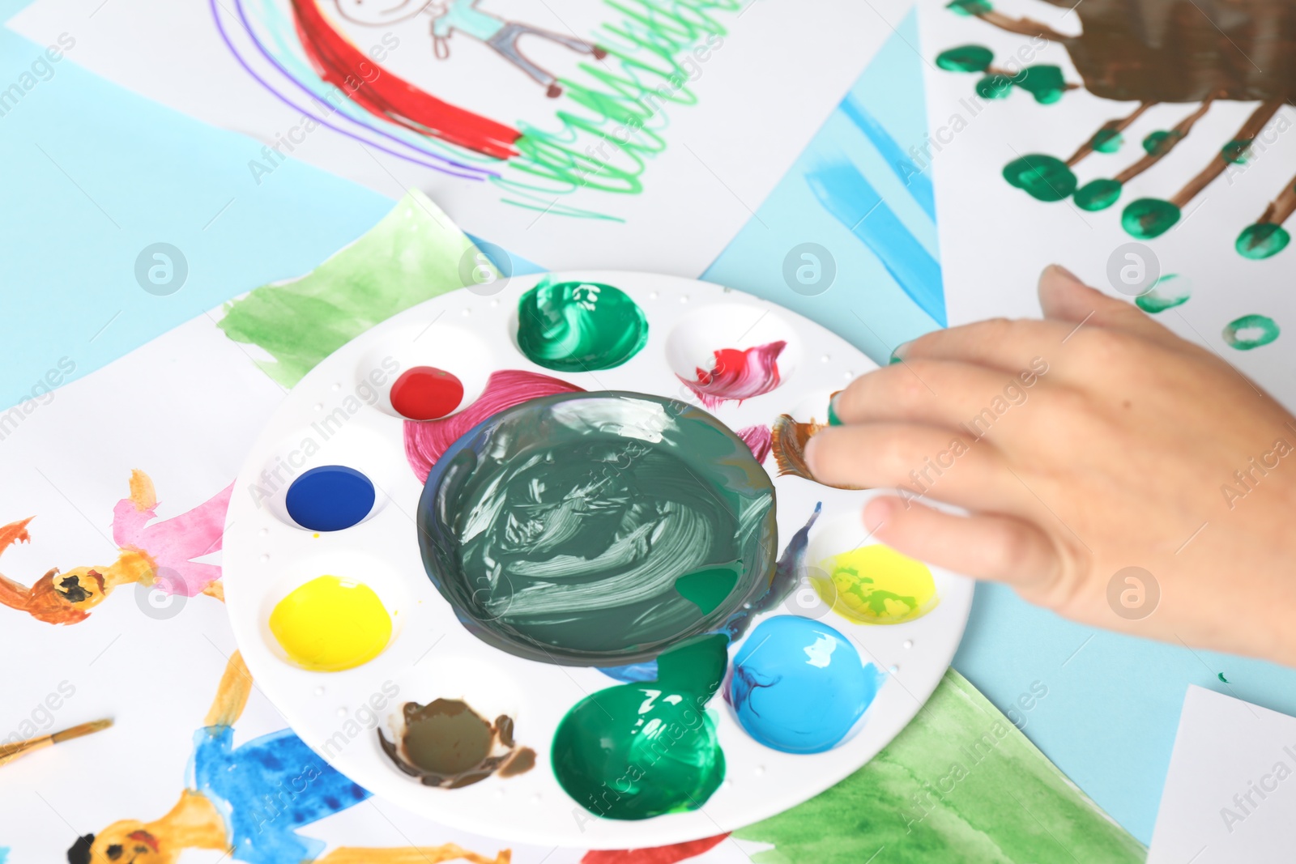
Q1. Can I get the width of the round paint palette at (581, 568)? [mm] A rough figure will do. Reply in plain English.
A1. Somewhere near 173 mm.

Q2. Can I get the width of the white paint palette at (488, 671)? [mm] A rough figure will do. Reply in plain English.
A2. Somewhere near 172 mm.

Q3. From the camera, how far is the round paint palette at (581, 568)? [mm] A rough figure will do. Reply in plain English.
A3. It's 371 mm away.

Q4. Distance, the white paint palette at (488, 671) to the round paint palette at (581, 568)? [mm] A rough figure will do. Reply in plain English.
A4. 36 mm or so.

